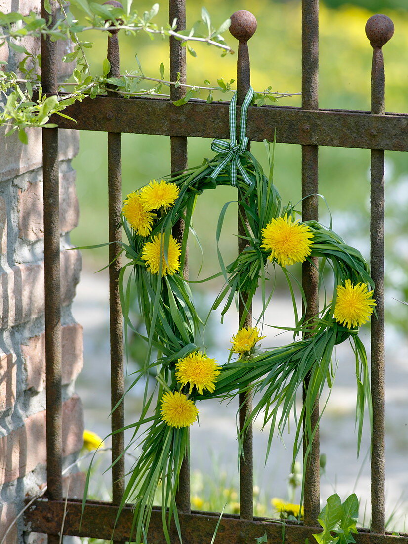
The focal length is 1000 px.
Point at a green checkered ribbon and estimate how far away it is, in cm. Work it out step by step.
Position in the image: (234, 146)
Opposite edges: (231, 185), (250, 87)
Size in pixels = sqrt((250 - 231)^2 + (185 - 87)^2) = 100 px
Actual size ≈ 9.4 cm
Distance from the camera = focal length * actual size / size in pixels = 1000 * 9.4 / 100 = 94.0 cm
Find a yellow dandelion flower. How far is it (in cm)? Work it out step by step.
Position in the image: (287, 240)
Opposite edges: (265, 226), (309, 254)
Size in pixels = sqrt((309 - 265)^2 + (254 - 226)^2) = 52 px
Actual size ≈ 4.8 cm
Distance from the camera = focal length * actual size / size in pixels = 1000 * 4.8 / 52 = 92.3 cm
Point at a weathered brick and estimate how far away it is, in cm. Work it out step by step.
Position in the image: (37, 207)
Opposite edges: (18, 226), (75, 190)
Size in pixels = sqrt((75 - 18)^2 + (226 - 190)^2) = 67 px
Actual size ≈ 7.1 cm
Distance from the camera = focal length * actual size / size in pixels = 1000 * 7.1 / 67 = 106.0 cm
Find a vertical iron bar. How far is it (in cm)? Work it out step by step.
Position in the image: (115, 282)
Opposite edges: (111, 0), (115, 540)
Size in pixels = sqrt((115 - 111)^2 + (540 - 0)^2) = 540 px
Actual size ≈ 55.0 cm
Distance from the camera = focal length * actual size / size in pixels = 1000 * 55.0 / 540 = 101.9 cm
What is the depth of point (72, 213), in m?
1.110
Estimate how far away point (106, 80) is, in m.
0.965
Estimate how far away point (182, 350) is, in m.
0.965
